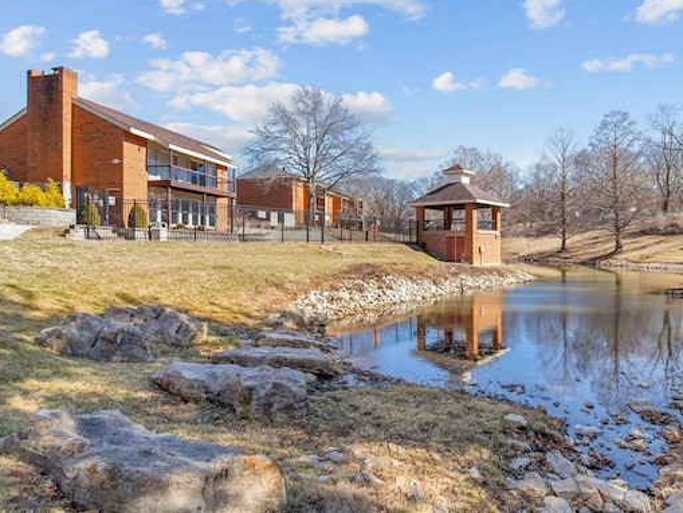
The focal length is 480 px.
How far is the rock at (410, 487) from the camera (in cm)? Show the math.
Opposite edges: (397, 476), (424, 501)
Physical size ≈ 29.4 cm
Apparent size = √((424 − 397)² + (501 − 476)²) = 37 px
Depth = focal length × physical size ÷ apparent size = 480 × 29.4 ÷ 37 = 381.4 cm
